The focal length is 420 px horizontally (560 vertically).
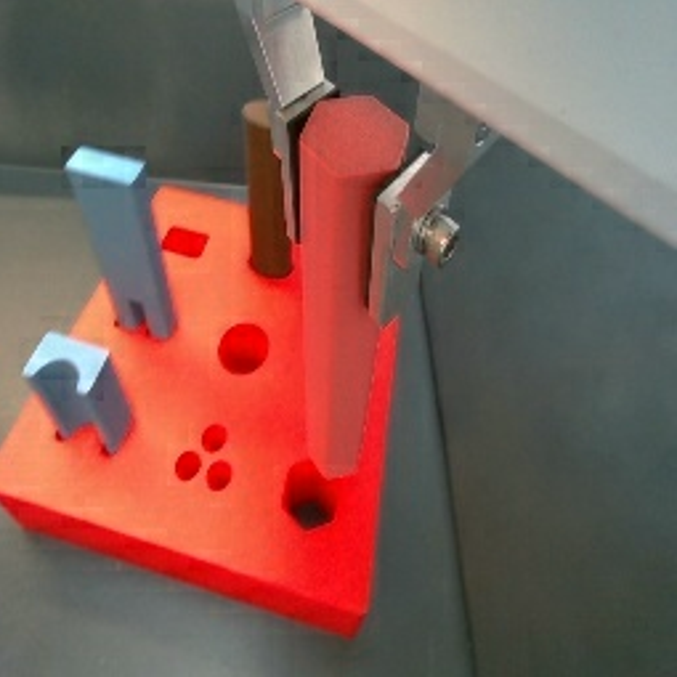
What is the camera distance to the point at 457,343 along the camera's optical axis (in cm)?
35.8

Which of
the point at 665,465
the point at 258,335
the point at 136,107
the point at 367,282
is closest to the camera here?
the point at 367,282

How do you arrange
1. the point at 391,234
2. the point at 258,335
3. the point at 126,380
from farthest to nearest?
the point at 258,335, the point at 126,380, the point at 391,234

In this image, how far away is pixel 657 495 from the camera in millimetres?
223

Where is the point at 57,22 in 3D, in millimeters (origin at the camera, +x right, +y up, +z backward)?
(-270, 228, -388)

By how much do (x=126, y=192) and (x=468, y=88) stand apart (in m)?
0.21

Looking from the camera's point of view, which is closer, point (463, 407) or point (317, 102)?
point (317, 102)

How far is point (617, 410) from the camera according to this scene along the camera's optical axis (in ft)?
0.82

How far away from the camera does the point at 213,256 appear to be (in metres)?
0.34

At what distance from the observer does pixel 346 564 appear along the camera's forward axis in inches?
9.24

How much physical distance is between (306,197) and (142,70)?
377 mm

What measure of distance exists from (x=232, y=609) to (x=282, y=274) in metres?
0.18

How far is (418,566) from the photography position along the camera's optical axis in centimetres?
28.7

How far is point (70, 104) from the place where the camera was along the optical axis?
16.59 inches

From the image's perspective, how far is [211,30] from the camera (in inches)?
15.69

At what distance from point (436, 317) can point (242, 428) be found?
0.666ft

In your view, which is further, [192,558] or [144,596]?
[144,596]

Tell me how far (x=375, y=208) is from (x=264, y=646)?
22.2 centimetres

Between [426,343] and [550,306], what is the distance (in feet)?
0.36

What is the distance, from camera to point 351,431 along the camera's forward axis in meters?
0.21

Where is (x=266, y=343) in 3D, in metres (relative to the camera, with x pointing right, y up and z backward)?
(-0.054, -0.003, -0.311)

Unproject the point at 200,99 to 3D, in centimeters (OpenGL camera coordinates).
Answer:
(-14.4, 18.8, -42.7)

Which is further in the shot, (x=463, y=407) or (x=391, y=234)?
(x=463, y=407)
